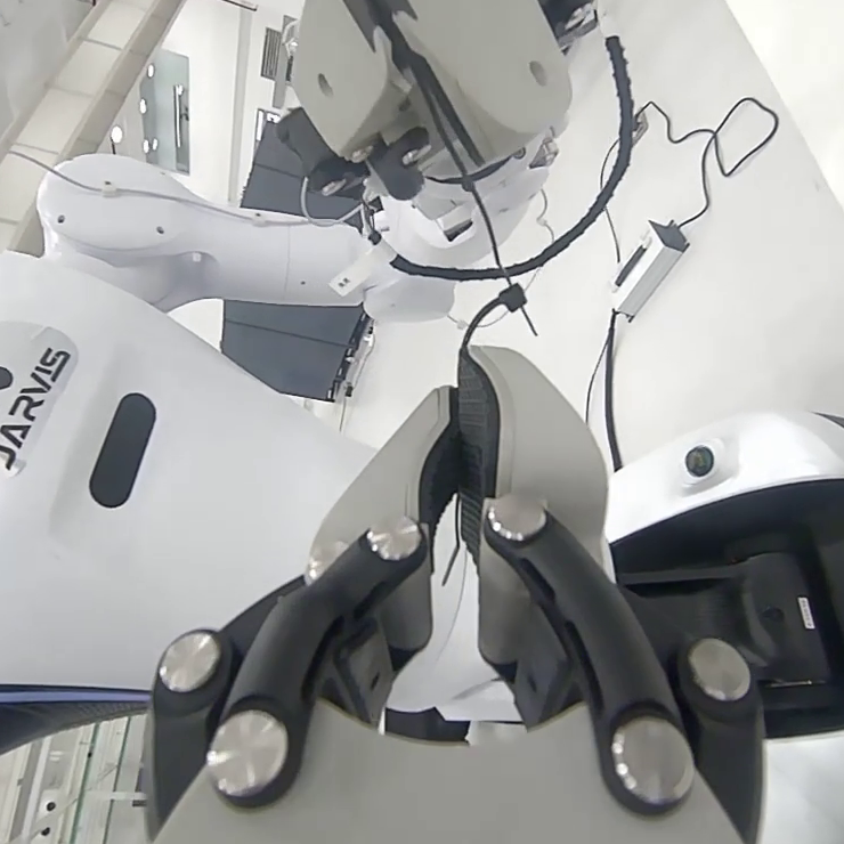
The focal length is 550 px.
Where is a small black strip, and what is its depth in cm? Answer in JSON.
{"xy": [120, 459], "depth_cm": 30.3}
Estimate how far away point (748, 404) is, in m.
1.171
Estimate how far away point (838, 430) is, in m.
0.680
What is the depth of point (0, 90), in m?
4.562
